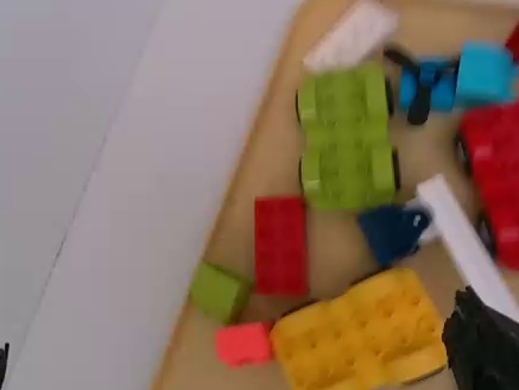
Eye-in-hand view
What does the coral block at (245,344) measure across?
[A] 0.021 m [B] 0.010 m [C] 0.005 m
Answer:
[A]
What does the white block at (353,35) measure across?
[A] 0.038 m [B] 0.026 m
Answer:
[B]
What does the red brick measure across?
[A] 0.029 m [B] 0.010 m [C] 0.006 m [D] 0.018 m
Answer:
[A]
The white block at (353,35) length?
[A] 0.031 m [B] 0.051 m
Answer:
[B]
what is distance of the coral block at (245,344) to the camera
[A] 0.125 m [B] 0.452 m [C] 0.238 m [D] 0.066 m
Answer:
[C]
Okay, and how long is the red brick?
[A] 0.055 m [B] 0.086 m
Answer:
[A]
